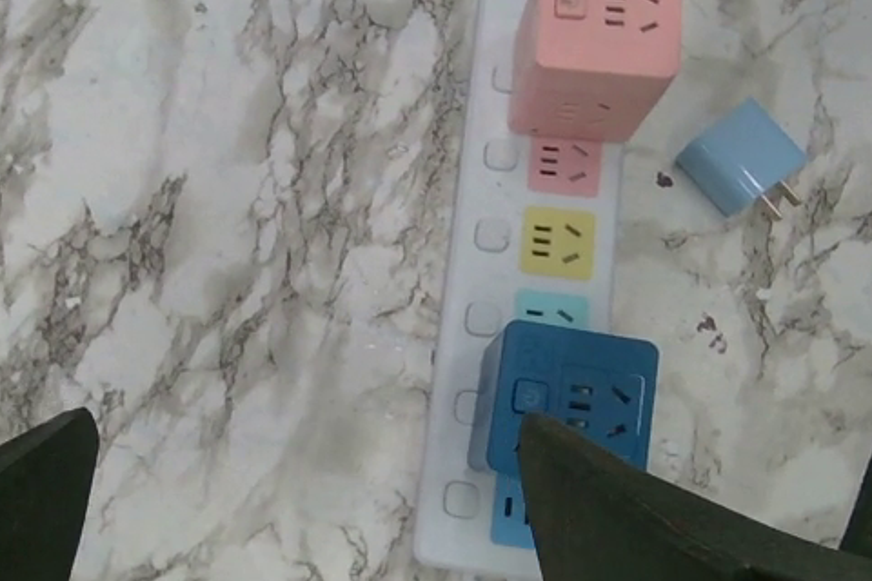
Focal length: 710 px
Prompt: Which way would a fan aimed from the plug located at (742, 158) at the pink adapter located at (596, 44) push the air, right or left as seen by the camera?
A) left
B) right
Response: A) left

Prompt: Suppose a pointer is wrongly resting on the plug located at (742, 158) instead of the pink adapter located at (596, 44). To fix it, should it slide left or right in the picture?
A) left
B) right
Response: A) left

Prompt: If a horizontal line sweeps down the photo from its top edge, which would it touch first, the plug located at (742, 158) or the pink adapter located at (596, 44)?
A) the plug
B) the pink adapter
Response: B) the pink adapter

